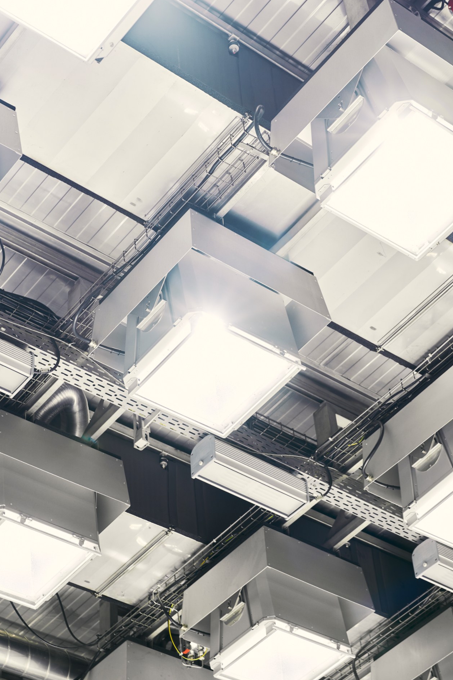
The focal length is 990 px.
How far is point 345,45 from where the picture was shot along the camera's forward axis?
434 centimetres

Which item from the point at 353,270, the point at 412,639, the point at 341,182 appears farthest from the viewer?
the point at 412,639

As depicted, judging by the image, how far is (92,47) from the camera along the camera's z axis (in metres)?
3.85

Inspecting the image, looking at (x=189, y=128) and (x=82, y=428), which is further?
(x=82, y=428)

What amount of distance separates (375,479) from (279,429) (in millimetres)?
694

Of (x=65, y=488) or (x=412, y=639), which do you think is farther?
(x=412, y=639)

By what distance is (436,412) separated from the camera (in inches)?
212

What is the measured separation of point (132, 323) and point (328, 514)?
2547 millimetres

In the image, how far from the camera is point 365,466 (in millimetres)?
5640

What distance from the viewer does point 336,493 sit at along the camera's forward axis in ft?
18.7

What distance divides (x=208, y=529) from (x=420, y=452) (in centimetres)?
152

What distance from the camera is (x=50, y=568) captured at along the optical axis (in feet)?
17.6

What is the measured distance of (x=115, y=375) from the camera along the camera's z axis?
511 cm

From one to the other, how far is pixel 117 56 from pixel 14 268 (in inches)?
58.8

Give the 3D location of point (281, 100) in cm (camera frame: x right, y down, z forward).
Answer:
(27, -117, 478)

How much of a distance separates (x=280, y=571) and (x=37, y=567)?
4.80ft

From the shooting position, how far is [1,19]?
4.24 m

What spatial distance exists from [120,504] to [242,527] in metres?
1.03

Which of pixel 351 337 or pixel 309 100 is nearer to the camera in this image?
pixel 309 100

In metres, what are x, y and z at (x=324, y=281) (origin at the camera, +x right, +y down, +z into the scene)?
(0.52, -0.31, 5.22)

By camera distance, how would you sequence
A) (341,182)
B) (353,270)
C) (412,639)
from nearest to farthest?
(341,182) < (353,270) < (412,639)

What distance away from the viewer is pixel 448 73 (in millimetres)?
4279

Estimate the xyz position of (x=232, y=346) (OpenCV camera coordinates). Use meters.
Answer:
(0.03, 0.03, 4.45)
